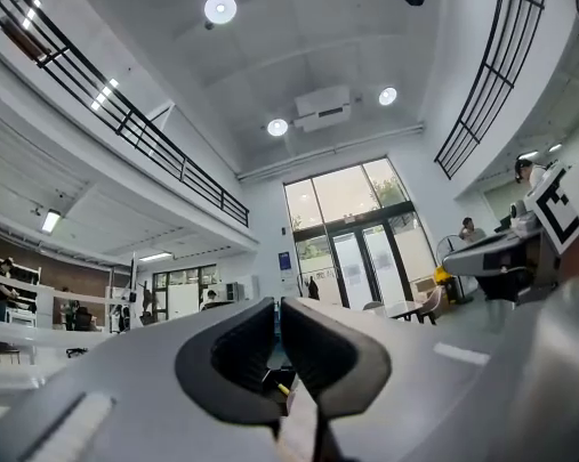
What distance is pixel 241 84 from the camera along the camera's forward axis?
3456 millimetres

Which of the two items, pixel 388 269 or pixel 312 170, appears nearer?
pixel 388 269

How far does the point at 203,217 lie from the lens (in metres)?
2.860

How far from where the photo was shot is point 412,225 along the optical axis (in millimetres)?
4391

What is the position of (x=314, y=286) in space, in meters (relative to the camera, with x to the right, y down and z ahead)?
(0.642, 1.436, 4.329)

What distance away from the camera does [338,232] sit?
478.4 centimetres

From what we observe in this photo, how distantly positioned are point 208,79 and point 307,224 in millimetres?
4776

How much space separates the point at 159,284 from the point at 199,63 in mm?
7468

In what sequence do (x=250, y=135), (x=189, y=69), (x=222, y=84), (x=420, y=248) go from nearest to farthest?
1. (x=189, y=69)
2. (x=222, y=84)
3. (x=420, y=248)
4. (x=250, y=135)

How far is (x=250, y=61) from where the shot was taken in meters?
2.946

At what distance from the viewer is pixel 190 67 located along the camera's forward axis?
263.7 centimetres

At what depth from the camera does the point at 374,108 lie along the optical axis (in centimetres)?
453.7

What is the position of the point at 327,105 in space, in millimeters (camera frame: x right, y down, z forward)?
(1047, -3349, 3887)

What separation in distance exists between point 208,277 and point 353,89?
7.443 metres

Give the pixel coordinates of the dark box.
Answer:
[279, 378]

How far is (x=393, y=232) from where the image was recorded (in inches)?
175.69

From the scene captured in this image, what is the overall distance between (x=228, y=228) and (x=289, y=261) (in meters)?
1.896

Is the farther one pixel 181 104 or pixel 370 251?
pixel 370 251
